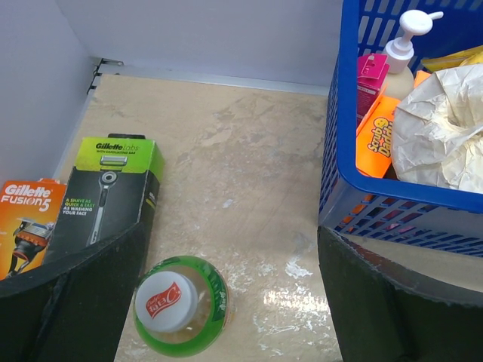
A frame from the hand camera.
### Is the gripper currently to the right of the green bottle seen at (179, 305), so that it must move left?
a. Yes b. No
a

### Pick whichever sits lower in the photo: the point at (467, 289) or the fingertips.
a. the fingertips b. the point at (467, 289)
b

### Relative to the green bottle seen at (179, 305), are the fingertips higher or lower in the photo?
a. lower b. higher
b

